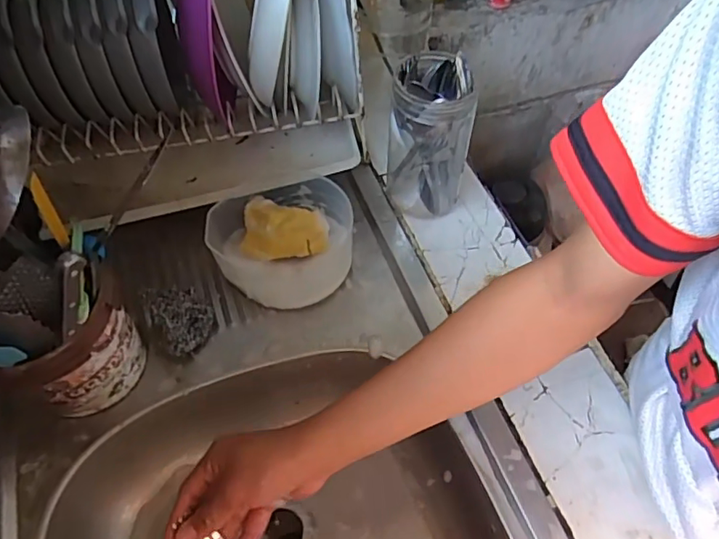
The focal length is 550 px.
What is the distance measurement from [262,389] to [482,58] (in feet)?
2.40

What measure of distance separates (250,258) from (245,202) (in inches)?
2.60

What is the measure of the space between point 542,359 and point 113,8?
499mm

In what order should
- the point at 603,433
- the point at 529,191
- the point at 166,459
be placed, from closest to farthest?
the point at 603,433 < the point at 166,459 < the point at 529,191

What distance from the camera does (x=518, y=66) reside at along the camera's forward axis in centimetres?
103.6

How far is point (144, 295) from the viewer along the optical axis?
0.57 metres

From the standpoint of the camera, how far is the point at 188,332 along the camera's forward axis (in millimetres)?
569

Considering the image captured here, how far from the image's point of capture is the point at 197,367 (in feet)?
1.86

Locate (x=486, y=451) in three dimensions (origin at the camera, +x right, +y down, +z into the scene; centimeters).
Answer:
(11.8, 16.9, 50.1)

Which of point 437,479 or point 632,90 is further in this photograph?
point 437,479

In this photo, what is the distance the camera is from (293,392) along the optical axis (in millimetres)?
607

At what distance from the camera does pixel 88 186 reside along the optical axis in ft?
2.30

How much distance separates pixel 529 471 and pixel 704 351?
252 millimetres

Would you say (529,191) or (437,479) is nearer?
(437,479)

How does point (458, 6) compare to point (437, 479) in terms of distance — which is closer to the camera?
point (437, 479)

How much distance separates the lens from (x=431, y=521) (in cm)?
57.4

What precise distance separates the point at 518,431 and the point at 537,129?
879mm

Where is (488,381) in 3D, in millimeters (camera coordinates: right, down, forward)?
(97, 85, 406)

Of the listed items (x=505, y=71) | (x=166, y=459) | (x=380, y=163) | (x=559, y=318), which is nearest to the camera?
(x=559, y=318)

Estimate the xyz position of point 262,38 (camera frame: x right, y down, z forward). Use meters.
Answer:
(-0.098, -0.237, 0.569)

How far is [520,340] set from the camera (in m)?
0.39

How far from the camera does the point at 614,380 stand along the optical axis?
0.55 metres

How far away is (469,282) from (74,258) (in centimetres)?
39.1
